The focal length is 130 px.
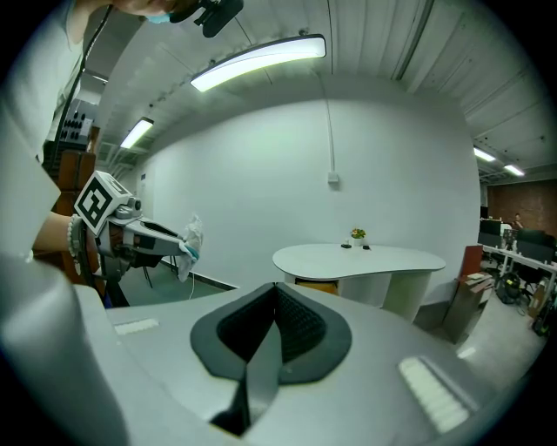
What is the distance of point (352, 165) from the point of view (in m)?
0.988

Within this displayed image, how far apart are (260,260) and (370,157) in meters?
1.428

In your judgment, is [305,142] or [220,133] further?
[220,133]

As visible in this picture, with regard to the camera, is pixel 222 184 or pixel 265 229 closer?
pixel 265 229

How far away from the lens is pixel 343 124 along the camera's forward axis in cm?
96.2

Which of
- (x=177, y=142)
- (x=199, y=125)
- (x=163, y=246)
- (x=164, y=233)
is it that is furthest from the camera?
(x=177, y=142)

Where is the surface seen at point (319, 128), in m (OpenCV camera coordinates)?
(0.380, -0.839, 1.034)

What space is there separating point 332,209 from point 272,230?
1.892 feet

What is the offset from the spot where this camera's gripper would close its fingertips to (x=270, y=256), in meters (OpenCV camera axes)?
(-0.075, 0.314, 1.189)

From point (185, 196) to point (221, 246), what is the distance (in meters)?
0.936

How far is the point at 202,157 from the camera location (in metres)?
1.499

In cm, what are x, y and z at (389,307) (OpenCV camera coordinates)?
(84.9, 67.2, 71.2)

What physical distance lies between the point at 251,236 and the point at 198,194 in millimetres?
931

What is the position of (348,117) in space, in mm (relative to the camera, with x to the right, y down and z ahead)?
(642, -941, 936)

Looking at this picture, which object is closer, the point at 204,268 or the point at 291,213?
the point at 291,213

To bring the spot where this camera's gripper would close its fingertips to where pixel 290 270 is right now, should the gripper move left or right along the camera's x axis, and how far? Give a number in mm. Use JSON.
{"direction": "right", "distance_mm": 67}

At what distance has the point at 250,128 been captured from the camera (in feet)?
4.104

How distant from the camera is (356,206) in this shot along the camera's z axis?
39.73 inches

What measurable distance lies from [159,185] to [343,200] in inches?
115.08

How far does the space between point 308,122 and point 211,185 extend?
1.264 meters

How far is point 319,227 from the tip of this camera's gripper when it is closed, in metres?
1.080

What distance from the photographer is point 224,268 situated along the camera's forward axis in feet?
4.978

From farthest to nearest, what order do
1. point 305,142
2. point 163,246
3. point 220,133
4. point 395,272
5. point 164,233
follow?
1. point 220,133
2. point 305,142
3. point 395,272
4. point 164,233
5. point 163,246

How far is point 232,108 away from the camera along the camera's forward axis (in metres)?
1.309

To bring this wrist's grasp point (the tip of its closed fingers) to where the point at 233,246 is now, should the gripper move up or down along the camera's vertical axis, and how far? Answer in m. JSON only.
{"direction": "down", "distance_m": 0.252}

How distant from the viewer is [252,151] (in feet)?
4.136

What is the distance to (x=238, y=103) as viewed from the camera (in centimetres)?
127.7
